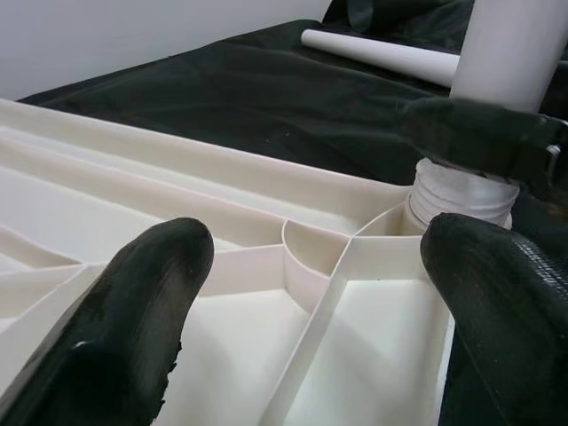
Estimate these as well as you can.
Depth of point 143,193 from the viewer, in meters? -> 0.216 m, roughly.
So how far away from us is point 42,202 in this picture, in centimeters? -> It's 23.7 cm away.
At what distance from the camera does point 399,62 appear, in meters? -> The depth is 0.437 m.
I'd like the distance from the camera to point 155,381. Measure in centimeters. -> That's 6.9 cm.
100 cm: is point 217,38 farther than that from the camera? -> Nope
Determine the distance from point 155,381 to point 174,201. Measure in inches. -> My estimate is 5.9 in.
